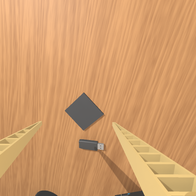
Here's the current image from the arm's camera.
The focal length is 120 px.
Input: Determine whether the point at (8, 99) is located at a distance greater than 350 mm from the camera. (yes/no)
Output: no
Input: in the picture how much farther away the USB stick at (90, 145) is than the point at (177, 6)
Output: 62 mm
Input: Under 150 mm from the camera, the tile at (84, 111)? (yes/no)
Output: no
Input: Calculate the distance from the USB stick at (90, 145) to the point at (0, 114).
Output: 225 mm
